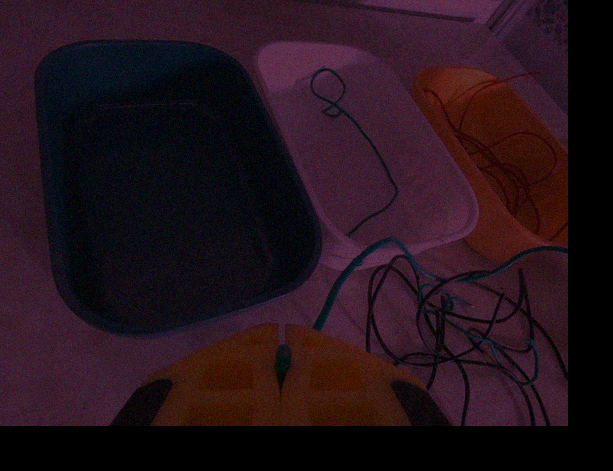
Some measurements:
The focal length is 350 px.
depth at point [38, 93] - 0.24 m
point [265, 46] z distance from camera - 0.34 m
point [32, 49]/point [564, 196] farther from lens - point [564, 196]
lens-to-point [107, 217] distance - 0.27 m
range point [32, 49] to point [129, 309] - 0.29 m
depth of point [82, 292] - 0.21 m
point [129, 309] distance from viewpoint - 0.24 m
